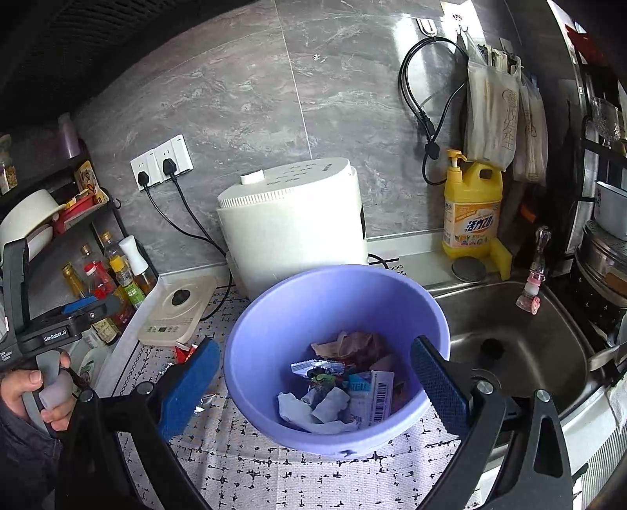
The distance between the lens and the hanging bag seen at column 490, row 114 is 29 cm.
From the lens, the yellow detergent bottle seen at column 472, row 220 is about 41 cm away.
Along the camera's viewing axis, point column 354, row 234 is 31 cm out.
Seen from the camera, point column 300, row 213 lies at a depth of 27 cm.
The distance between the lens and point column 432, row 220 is 51 cm.
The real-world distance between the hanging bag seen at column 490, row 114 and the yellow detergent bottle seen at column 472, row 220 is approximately 23 cm.
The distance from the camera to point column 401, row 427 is 12 cm.
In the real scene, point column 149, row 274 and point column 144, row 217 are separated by 16 cm, point to point.
